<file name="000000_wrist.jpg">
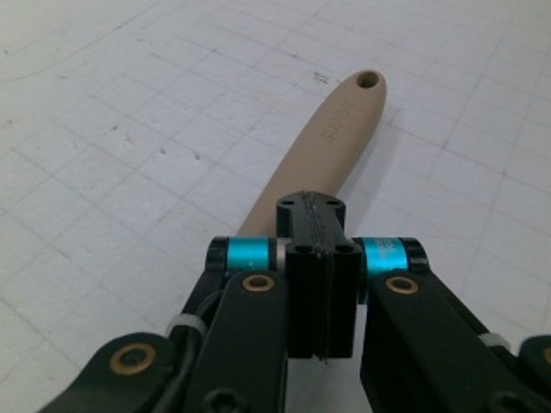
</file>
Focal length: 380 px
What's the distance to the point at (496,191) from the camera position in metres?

Roughly 0.14m.

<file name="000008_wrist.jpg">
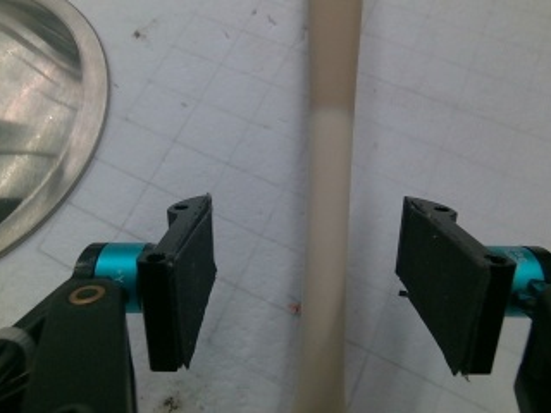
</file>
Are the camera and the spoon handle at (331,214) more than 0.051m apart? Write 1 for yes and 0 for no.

1

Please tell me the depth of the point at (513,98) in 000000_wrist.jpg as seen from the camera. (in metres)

Roughly 0.17m.

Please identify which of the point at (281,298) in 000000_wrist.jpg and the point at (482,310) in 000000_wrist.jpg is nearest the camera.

The point at (281,298) in 000000_wrist.jpg.

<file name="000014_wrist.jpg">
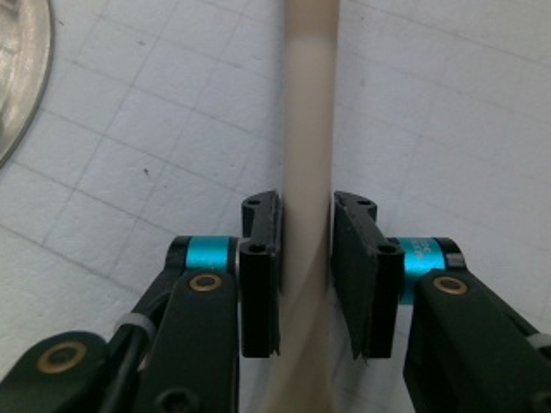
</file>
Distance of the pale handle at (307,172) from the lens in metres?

Roughly 0.09m.

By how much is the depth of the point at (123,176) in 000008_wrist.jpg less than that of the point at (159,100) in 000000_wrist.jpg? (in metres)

0.02m.

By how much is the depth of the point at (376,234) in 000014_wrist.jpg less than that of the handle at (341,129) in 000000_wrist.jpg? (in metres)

0.06m.

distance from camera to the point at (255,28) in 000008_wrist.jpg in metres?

Roughly 0.16m.

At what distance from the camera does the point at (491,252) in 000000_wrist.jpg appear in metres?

Roughly 0.13m.

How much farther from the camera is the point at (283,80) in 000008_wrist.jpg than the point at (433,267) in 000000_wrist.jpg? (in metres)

0.03m.

